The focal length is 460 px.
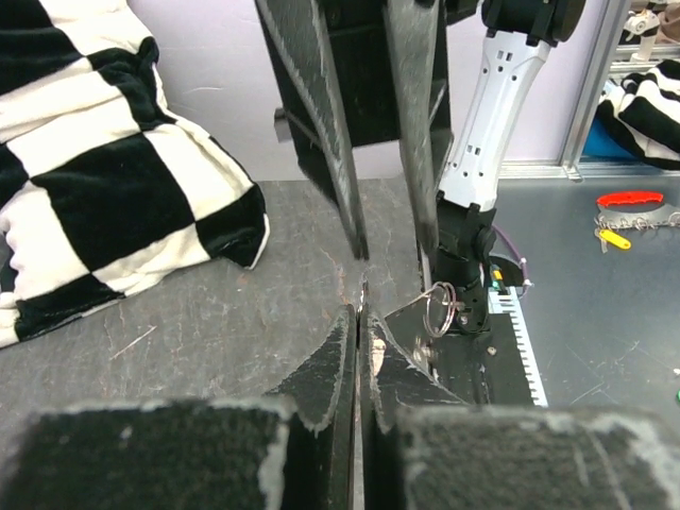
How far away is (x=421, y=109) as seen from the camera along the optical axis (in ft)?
0.468

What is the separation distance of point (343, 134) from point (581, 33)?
74.1 cm

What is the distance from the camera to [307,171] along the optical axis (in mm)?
195

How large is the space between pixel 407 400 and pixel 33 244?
26.71 inches

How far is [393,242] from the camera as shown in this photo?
0.734 m

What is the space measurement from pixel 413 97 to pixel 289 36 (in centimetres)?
4.6

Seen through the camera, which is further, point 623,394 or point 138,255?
point 138,255

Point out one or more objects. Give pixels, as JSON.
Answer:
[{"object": "keyring", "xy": [441, 308]}]

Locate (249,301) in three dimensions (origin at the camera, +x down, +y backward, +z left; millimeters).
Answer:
(66, -663, 129)

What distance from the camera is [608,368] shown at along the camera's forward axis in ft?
1.770

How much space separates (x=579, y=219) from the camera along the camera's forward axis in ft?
2.429

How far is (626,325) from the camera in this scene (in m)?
0.582

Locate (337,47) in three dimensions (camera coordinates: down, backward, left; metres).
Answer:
(-0.082, -0.180, 0.001)

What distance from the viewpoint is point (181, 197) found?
670mm

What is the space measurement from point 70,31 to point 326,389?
0.708 m

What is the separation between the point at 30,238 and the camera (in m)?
0.616

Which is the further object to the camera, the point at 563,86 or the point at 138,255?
the point at 563,86

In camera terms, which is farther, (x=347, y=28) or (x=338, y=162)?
(x=347, y=28)
